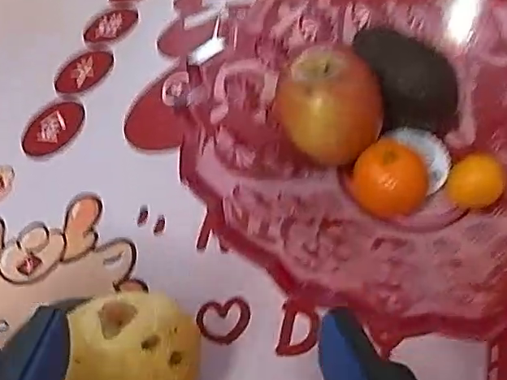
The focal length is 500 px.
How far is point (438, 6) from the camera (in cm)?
31.4
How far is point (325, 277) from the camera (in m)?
0.205
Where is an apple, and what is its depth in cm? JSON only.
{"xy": [329, 93], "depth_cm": 26.1}
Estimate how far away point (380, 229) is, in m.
0.276
